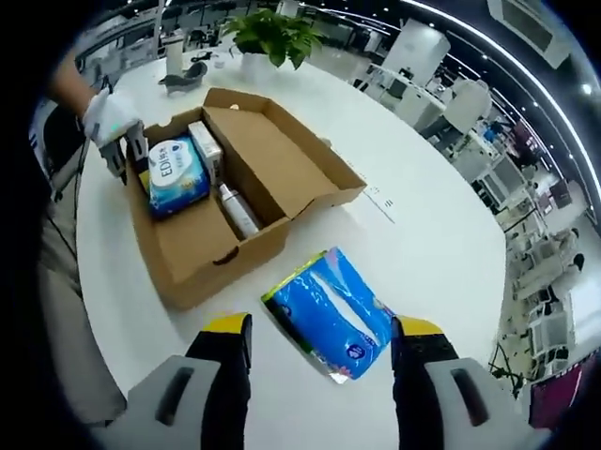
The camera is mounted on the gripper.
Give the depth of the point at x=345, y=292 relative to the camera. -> 8.2in
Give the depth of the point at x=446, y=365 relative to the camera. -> 2.0in
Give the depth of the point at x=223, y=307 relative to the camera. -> 8.5in
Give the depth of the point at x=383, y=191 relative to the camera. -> 16.6in
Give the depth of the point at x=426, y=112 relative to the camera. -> 87.8in
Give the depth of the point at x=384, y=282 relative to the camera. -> 11.9in
